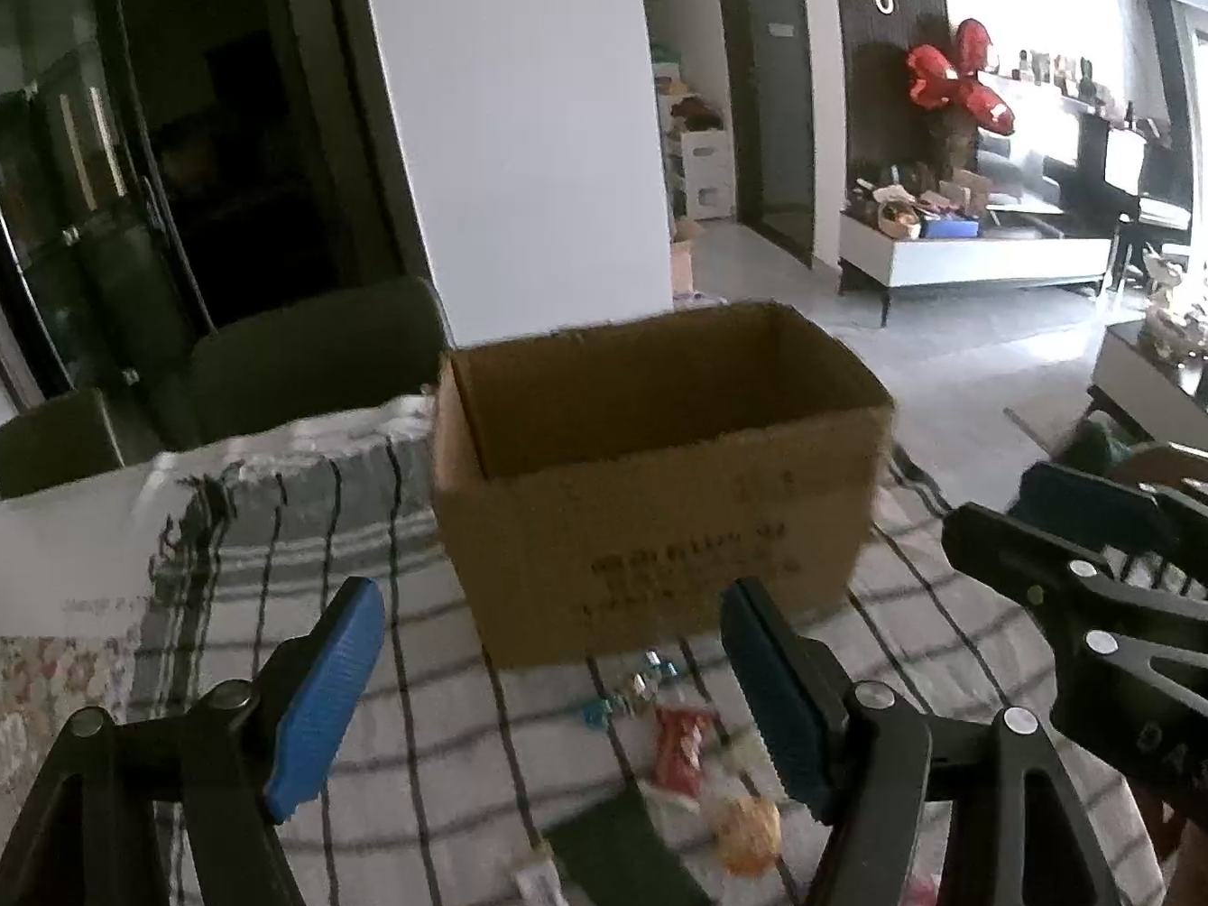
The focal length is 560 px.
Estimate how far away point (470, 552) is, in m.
0.254
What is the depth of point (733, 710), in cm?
27.8
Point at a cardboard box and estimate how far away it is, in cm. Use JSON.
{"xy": [615, 472], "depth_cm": 23.2}
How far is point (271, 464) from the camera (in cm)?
54.2
